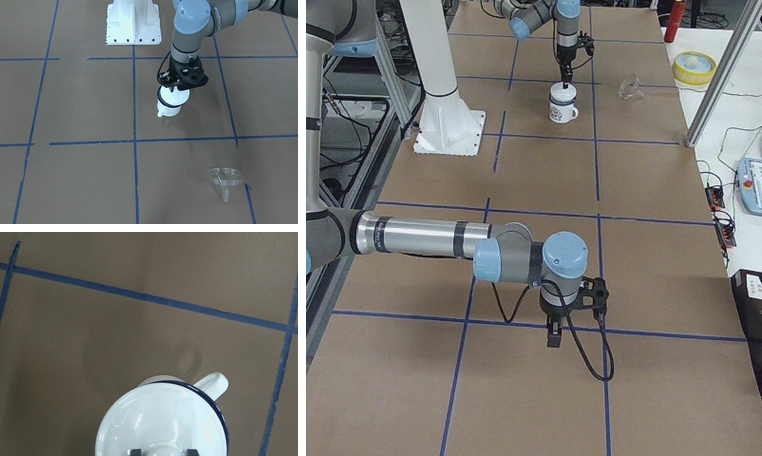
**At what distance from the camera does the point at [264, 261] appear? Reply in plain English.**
Roughly 11.4 inches.

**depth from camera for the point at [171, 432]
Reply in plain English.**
I'd estimate 6.5 inches.

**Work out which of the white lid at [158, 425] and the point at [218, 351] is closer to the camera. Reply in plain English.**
The white lid at [158, 425] is nearer.

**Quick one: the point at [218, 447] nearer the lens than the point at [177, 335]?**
yes

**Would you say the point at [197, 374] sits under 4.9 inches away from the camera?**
no

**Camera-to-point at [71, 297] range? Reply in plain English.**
11.8 inches or so.

